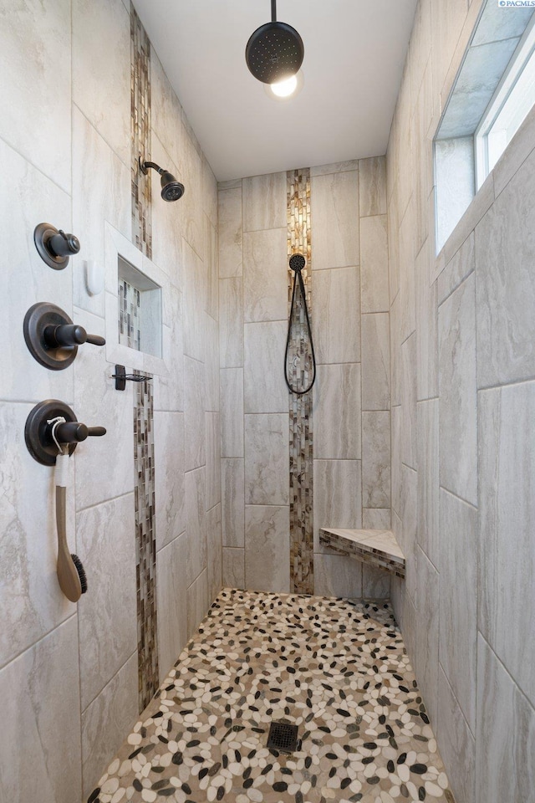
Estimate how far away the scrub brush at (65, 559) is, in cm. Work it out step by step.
Edge pixels: (57, 458), (77, 601)
True span parallel to the image plane ≈ 34.5 cm
Span in pixels = √((77 − 57)² + (601 − 458)²) = 144 px
Focal length ≈ 370 px
Depth = focal length × true span ÷ span in pixels = 370 × 34.5 ÷ 144 = 88.6 cm
